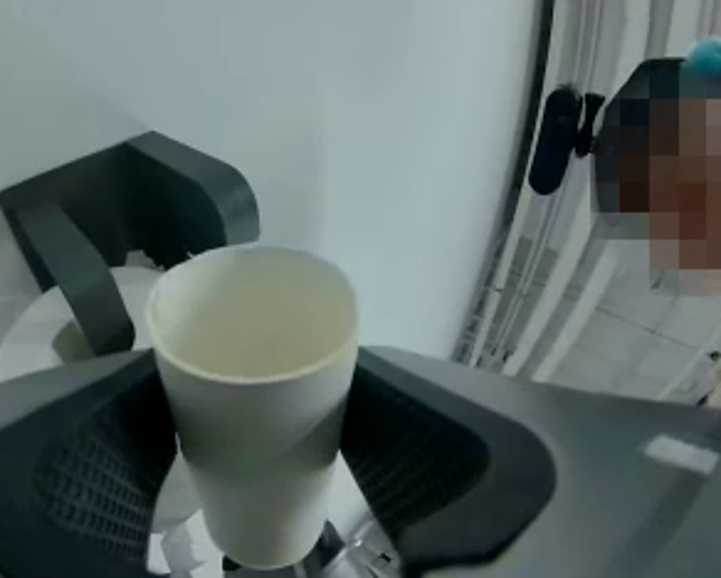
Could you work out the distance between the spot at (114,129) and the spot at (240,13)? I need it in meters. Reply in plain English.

The direct distance between the spot at (114,129) and the spot at (240,13) works out to 0.126 m.

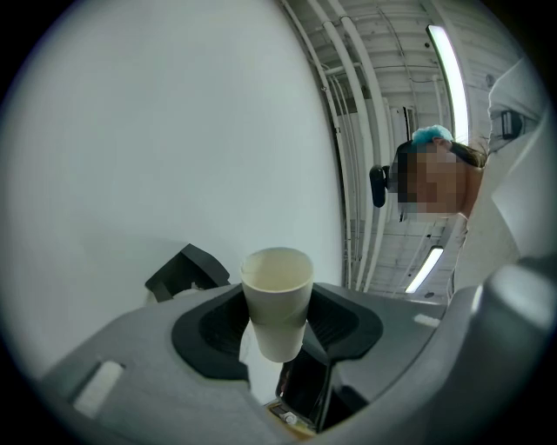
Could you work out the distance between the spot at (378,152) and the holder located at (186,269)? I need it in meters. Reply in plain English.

The direct distance between the spot at (378,152) and the holder located at (186,269) works out to 1.742 m.

